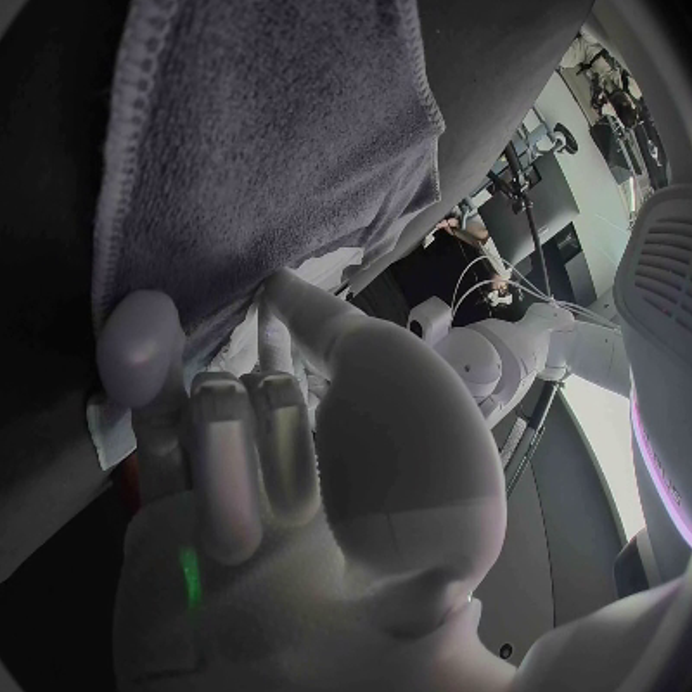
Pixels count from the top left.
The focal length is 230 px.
### Measure the straight-line distance from the point at column 381, row 101 to the point at column 269, row 179. (in centimetres)
4.3 centimetres.

### How much farther than the point at column 339, row 120 is the point at column 191, row 317 from the camera? (in centimetres)
2.6 centimetres.

### How far from the camera would you say the point at column 381, row 101 is? (in centimetres)
6.1 centimetres.

### For my depth test, please say which of the point at column 192, row 303 and the point at column 128, row 473 is the farther object.
The point at column 128, row 473.

### Now find how far the point at column 191, row 317 is from the point at column 281, row 253. (in centimetres)
4.6 centimetres.

